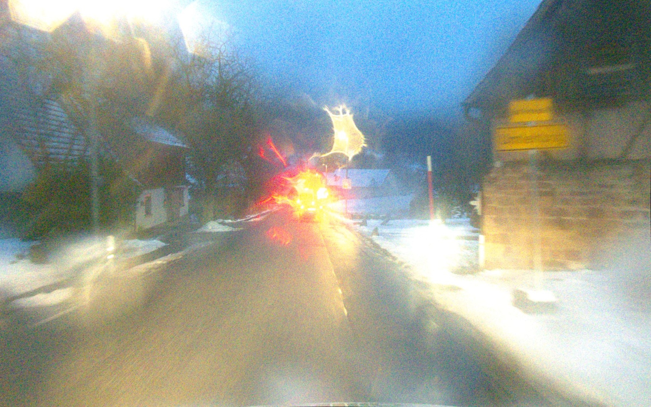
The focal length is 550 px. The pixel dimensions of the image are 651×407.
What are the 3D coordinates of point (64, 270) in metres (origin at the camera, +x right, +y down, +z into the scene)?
(-6.94, 1.75, 14.26)

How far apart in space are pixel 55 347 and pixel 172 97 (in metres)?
10.6

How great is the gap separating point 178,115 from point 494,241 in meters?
9.76

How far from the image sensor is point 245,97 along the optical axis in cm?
2996

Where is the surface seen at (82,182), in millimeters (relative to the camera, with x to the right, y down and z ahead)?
(-7264, -491, 16033)

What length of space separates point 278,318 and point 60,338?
269 centimetres

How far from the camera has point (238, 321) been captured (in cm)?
728

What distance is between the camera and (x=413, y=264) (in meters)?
13.4

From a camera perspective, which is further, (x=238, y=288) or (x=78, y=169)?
(x=78, y=169)

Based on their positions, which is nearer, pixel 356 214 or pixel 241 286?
pixel 241 286

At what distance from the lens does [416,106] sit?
1128cm

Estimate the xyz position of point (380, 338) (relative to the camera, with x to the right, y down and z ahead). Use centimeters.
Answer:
(59, 155, 646)

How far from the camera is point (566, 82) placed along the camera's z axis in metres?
11.5

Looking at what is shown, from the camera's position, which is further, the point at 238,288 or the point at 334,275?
the point at 334,275

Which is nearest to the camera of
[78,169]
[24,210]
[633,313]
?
[633,313]

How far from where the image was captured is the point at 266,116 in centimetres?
3223

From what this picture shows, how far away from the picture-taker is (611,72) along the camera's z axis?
430 inches

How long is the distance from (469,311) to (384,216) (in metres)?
29.3

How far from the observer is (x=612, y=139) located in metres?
11.0

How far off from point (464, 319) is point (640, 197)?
543 cm

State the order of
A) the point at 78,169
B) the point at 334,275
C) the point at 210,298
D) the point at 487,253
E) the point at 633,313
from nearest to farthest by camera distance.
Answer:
the point at 633,313
the point at 210,298
the point at 334,275
the point at 487,253
the point at 78,169

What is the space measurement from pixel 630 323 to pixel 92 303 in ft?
26.3

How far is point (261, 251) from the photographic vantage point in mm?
16909
